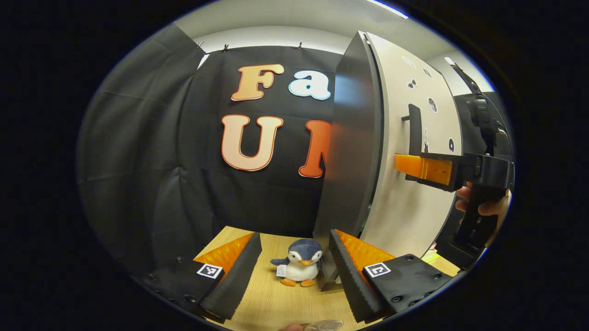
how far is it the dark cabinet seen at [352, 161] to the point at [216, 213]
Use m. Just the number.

0.82

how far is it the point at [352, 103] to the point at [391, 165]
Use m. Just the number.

0.24

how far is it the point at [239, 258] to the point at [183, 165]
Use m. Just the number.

0.82

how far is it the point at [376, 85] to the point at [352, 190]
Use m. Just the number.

0.27

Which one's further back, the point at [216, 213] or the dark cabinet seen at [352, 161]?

point at [216, 213]

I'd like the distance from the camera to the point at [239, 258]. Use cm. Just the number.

9

